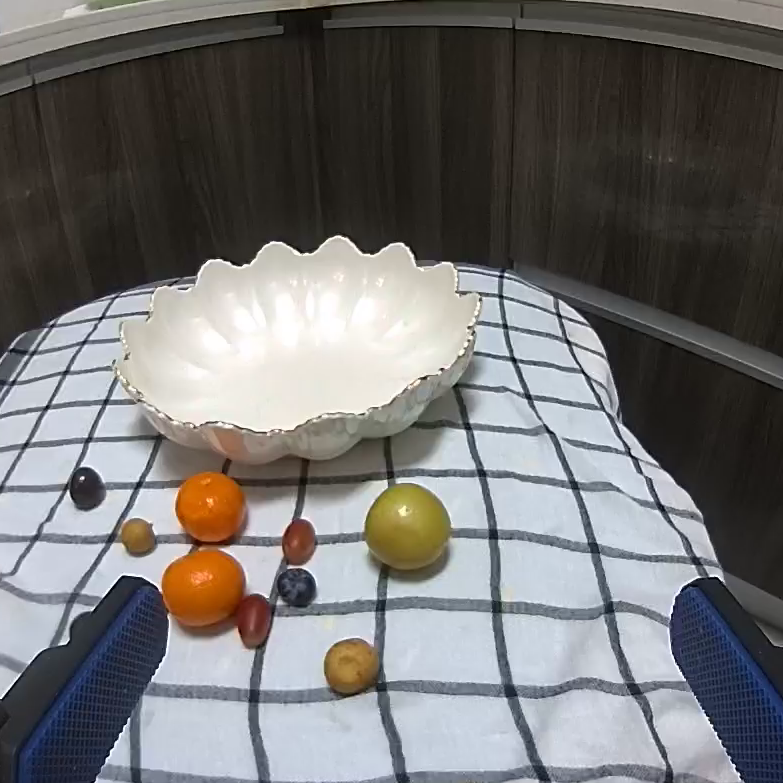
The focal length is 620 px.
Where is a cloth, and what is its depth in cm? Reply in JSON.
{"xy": [510, 708], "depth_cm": 26.1}
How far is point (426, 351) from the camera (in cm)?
50.1
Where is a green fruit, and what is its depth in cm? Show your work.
Pixel: (407, 527)
Endpoints: (408, 483), (408, 573)
Span in pixels = 573 - 483 = 90 px
Physical span ≈ 4.9 cm
Depth = focal length * physical span / span in pixels = 620 * 4.9 / 90 = 33.8 cm
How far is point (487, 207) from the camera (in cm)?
78.2
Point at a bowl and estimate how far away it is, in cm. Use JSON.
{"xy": [301, 348], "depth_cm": 53.4}
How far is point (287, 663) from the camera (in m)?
0.287
